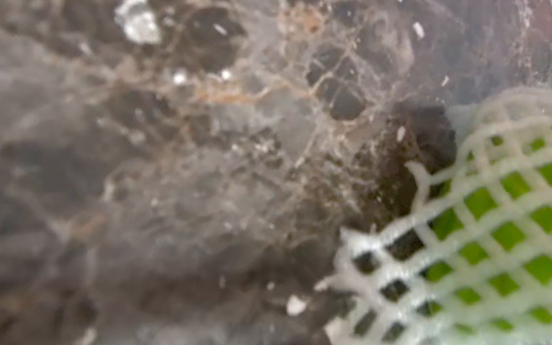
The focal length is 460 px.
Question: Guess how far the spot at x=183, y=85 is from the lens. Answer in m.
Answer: Roughly 0.078 m.

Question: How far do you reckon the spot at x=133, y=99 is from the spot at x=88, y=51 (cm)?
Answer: Roughly 0.8 cm.

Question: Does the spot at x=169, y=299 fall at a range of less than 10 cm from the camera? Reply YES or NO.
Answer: YES.

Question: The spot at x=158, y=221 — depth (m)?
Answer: Roughly 0.077 m.

